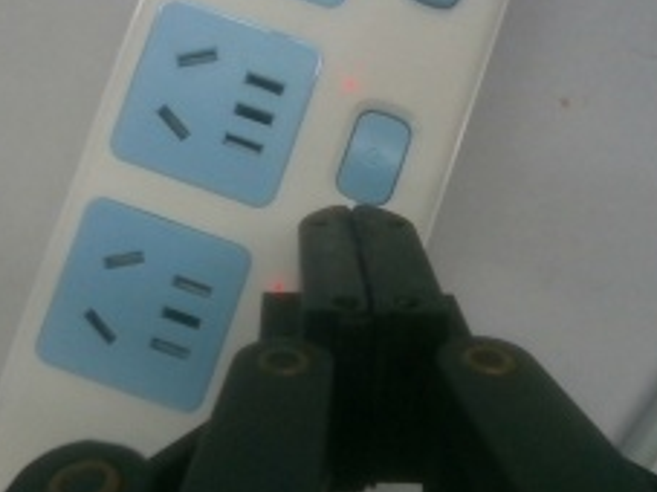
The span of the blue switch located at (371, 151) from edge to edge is 1.1 centimetres.
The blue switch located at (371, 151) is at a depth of 12.4 centimetres.
